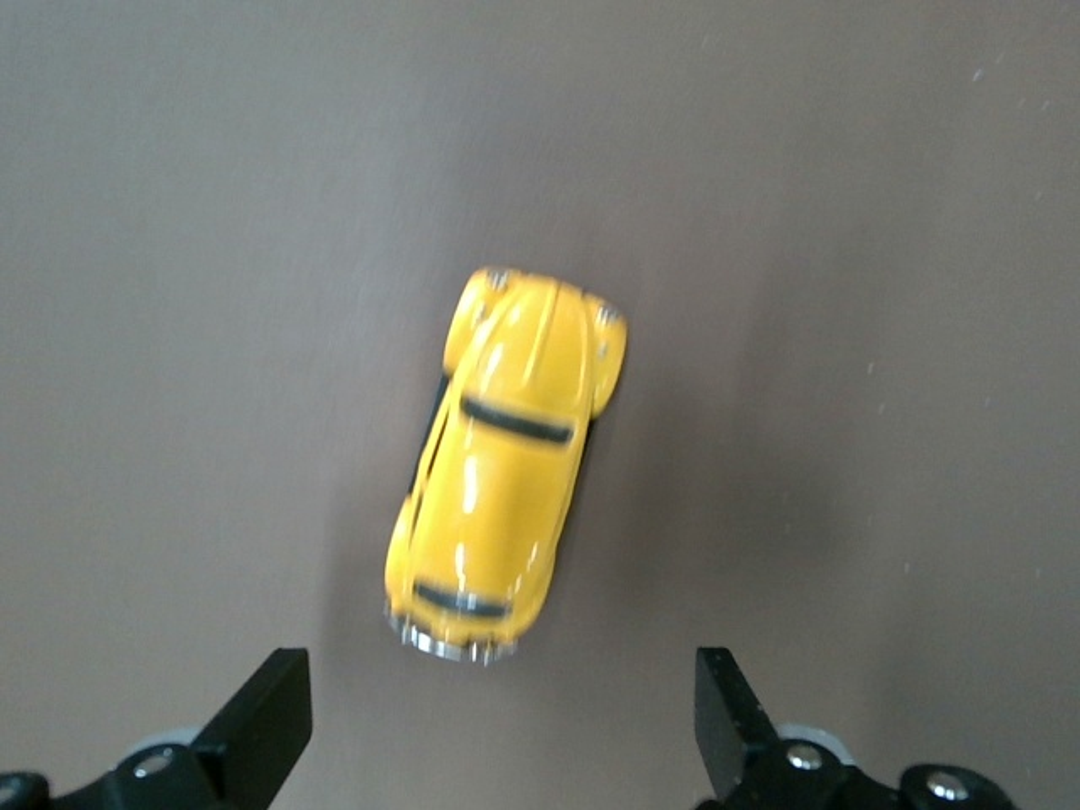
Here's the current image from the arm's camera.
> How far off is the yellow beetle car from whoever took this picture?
~169 mm.
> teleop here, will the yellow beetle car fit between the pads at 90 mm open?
Yes.
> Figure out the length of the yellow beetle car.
~110 mm.
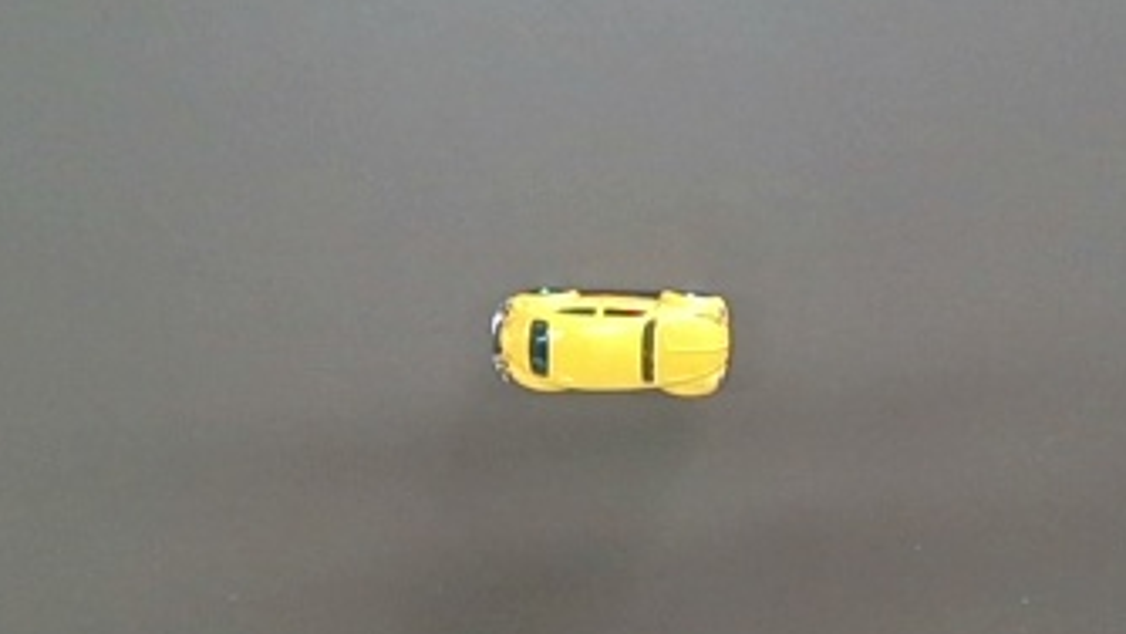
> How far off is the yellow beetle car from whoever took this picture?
~594 mm.
